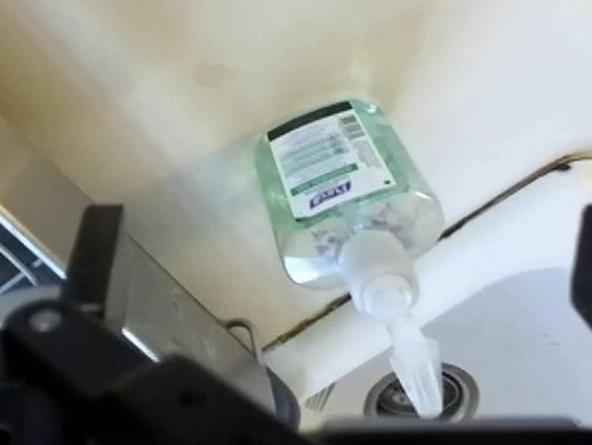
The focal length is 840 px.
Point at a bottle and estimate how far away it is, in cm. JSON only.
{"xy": [353, 206], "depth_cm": 36.5}
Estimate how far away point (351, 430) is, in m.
0.097
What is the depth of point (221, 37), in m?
0.427
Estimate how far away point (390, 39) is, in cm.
43.3
